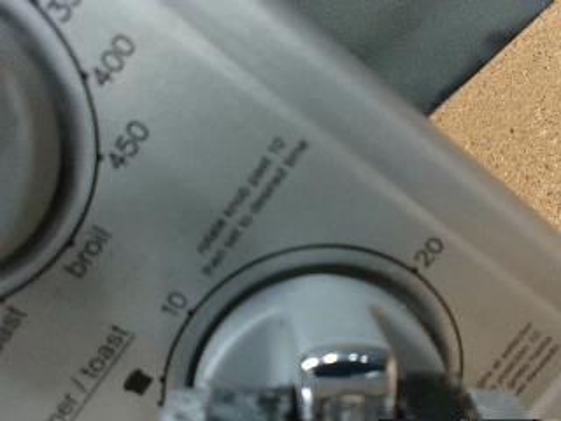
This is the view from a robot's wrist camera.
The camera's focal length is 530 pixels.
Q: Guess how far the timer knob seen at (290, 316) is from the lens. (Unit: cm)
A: 6.8 cm
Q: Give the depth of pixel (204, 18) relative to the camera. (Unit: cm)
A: 6.2 cm
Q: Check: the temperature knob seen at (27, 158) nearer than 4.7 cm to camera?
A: No
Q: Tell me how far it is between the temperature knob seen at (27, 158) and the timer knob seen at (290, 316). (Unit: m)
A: 0.036 m
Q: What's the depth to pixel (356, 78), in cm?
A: 6.7 cm
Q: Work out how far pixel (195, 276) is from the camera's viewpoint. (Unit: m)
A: 0.070 m
